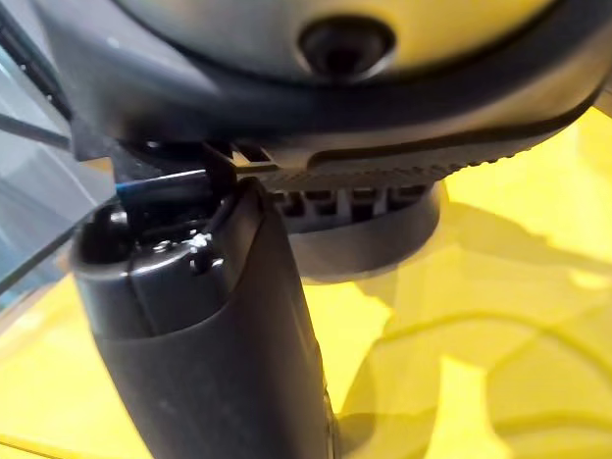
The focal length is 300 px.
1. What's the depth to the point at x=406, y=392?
It's about 10.1 centimeters away.
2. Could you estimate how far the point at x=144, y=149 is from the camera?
6.4 centimeters.
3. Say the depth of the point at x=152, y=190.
About 6.2 centimeters from the camera.
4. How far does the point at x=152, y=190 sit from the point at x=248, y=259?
Best guess: 2.4 centimeters.
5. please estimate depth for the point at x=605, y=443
It's 7.2 centimeters away.
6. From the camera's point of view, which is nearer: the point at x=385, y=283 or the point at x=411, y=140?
That would be the point at x=411, y=140.
